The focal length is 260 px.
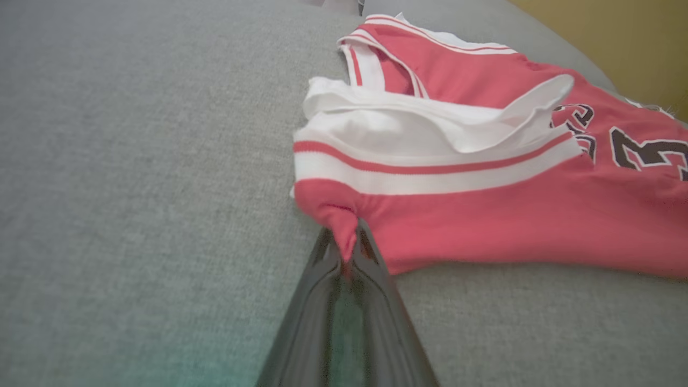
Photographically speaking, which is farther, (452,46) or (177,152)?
(452,46)

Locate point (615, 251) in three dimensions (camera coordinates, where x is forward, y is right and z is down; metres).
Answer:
(0.121, 0.131, 0.022)

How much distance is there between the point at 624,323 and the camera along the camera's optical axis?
0.367 ft

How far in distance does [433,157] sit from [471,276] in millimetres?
55

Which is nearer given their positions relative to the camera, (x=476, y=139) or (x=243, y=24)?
(x=476, y=139)

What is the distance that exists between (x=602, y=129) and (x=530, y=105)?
0.296 feet

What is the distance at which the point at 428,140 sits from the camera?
0.124 m

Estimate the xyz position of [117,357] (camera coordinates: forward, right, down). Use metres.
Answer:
(0.074, -0.067, 0.045)

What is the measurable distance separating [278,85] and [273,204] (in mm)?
90

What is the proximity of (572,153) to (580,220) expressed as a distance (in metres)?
0.041

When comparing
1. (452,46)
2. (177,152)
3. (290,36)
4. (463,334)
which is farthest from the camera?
(452,46)

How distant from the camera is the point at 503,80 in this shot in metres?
0.208

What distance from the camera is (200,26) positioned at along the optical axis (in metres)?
0.196

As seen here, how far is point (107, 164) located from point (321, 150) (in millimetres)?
92

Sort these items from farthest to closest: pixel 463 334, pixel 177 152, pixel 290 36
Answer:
pixel 290 36 → pixel 177 152 → pixel 463 334

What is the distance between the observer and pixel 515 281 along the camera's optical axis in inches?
4.48

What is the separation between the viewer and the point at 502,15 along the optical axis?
601 millimetres

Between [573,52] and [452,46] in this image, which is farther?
[573,52]

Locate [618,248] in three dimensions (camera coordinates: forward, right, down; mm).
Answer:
(121, 133, 21)

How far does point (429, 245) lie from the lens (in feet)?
0.351

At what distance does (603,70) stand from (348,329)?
980 mm

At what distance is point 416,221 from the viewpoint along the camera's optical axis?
0.114 metres

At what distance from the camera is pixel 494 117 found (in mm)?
134
